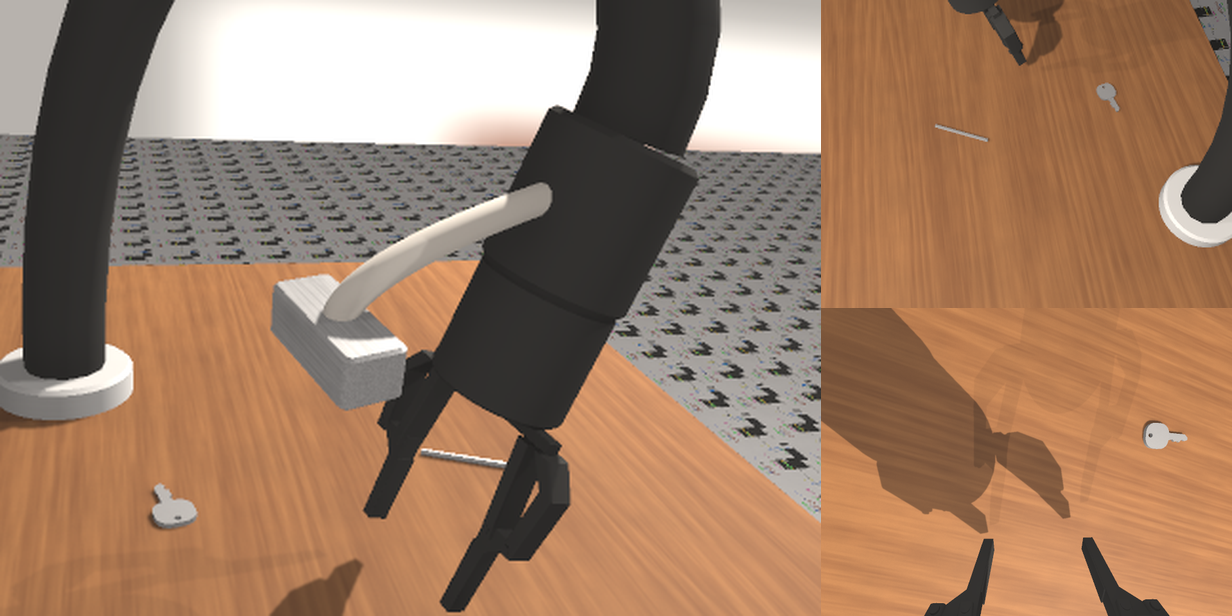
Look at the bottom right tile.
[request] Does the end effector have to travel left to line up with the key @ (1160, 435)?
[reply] No.
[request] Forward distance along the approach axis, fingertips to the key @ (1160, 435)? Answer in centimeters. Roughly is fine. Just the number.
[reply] 5
